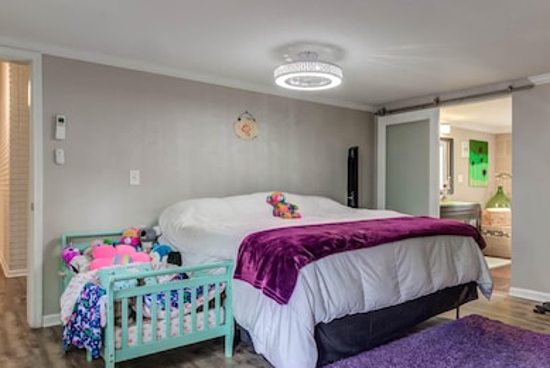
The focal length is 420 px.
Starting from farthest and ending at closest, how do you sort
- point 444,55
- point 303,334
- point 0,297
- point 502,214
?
1. point 502,214
2. point 0,297
3. point 444,55
4. point 303,334

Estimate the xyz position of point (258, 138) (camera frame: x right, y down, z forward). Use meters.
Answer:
(-0.16, -0.49, 4.63)

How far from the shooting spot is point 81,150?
3.64m

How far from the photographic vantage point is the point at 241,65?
12.7ft

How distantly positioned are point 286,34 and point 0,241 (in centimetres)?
523

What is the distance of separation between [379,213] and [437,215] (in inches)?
54.5

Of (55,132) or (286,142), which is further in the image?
(286,142)

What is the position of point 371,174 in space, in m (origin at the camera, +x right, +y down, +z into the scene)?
(1.32, -0.12, 5.64)

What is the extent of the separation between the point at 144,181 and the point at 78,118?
74 cm

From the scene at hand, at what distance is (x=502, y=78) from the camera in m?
4.03

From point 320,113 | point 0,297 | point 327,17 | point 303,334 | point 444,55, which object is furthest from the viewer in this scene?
point 320,113

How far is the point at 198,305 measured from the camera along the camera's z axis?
2.77 meters

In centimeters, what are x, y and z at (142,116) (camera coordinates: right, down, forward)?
(-117, -59, 392)

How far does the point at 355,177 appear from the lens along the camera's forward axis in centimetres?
533

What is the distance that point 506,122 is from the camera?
6577 millimetres

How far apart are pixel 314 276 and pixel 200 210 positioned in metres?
1.65

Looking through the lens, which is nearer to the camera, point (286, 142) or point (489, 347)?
point (489, 347)

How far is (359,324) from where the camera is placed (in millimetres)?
2594

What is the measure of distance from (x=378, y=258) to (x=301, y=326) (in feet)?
2.43

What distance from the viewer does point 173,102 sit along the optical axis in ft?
13.4

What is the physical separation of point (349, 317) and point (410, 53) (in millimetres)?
2136

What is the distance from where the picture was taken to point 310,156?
503cm
